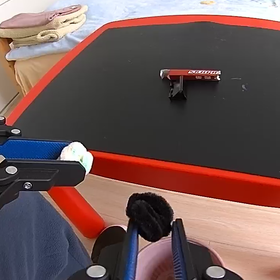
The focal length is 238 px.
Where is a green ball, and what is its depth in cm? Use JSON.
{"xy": [76, 153], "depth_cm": 15.0}
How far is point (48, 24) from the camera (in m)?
0.730
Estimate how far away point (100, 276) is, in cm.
7.4
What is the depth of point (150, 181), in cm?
28.7
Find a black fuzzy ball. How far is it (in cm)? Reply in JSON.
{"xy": [150, 216], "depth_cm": 11.1}
